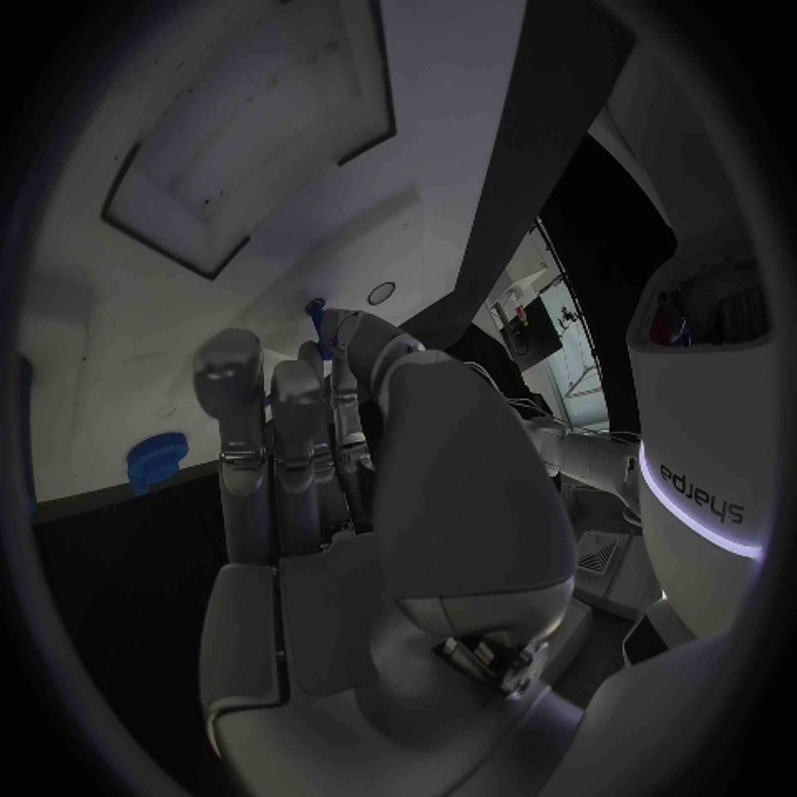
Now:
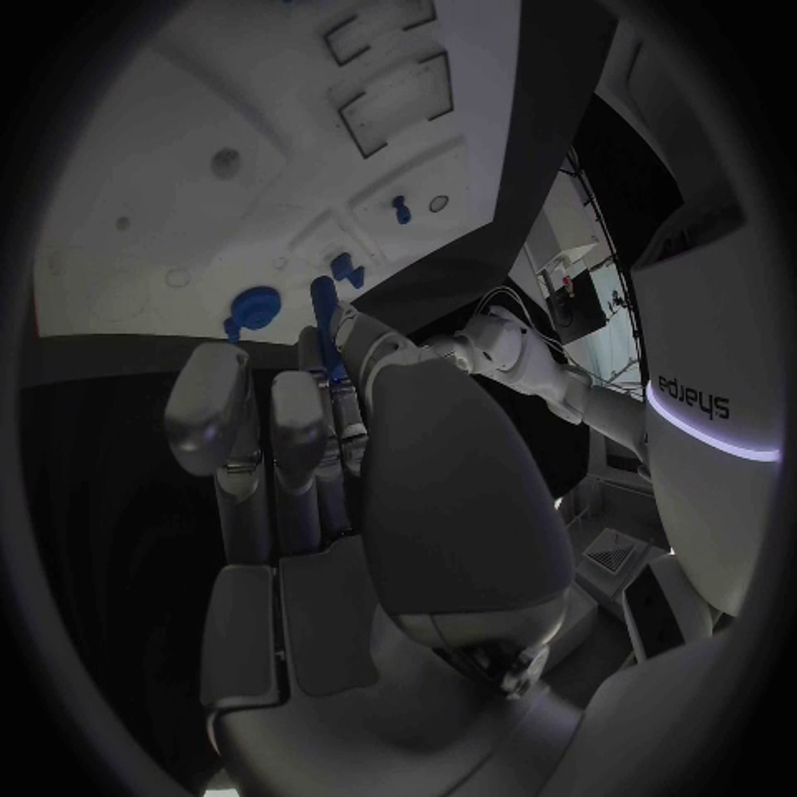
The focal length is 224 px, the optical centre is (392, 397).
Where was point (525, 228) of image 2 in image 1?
[488, 285]
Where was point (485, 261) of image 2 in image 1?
[443, 326]
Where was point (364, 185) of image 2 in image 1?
[253, 298]
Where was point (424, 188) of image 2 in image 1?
[356, 279]
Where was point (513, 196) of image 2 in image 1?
[480, 258]
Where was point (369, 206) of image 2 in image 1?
[272, 323]
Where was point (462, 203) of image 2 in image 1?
[415, 282]
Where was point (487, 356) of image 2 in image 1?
hidden
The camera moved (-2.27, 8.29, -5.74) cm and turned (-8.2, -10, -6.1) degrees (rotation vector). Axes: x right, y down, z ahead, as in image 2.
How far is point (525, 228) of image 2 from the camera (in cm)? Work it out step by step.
In image 1: (488, 285)
Lens distortion: too large to triangulate
Depth ≈ 31.8 cm
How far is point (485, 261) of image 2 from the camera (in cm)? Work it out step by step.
In image 1: (443, 326)
Lens distortion: too large to triangulate
Depth ≈ 40.5 cm
